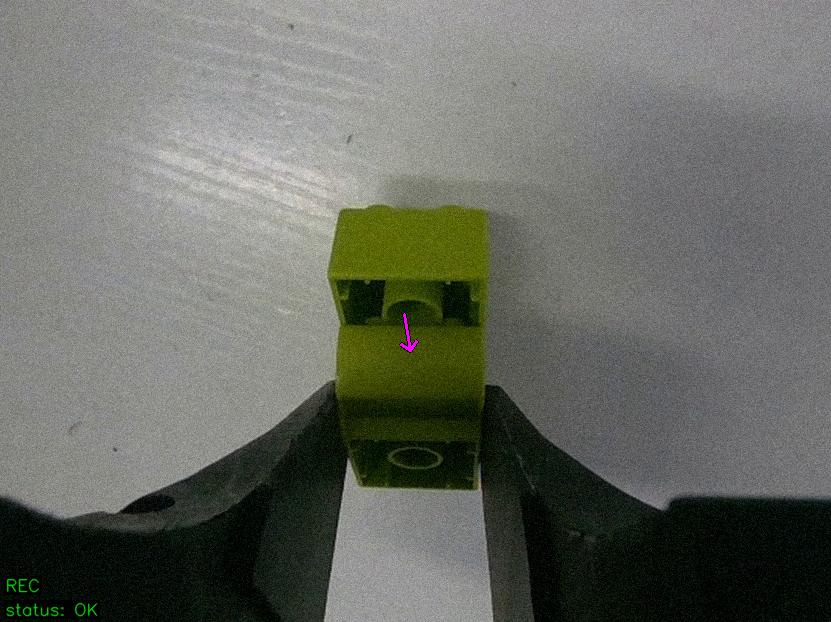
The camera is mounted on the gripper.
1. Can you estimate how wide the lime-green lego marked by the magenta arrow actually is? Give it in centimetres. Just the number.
3.1
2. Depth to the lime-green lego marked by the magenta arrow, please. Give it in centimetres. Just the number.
12.6
